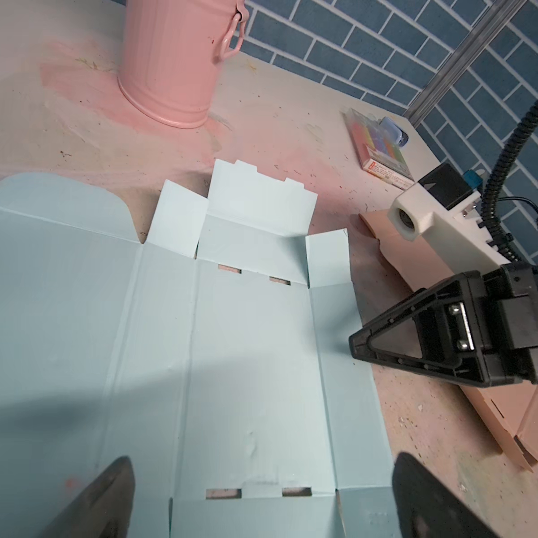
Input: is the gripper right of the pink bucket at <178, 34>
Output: Yes
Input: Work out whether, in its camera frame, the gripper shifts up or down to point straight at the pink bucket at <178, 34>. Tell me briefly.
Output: In the picture, up.
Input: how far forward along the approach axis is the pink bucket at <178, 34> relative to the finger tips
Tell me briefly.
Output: About 25.1 centimeters along the axis.
